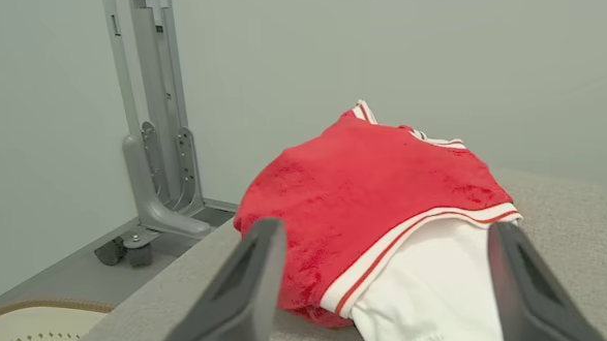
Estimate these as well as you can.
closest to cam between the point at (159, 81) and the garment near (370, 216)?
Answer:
garment near (370, 216)
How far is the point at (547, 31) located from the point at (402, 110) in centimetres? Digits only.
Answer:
27
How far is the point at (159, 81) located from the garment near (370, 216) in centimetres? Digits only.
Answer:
89
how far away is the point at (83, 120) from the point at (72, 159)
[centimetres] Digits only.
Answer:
7
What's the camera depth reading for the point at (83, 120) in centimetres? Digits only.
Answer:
96
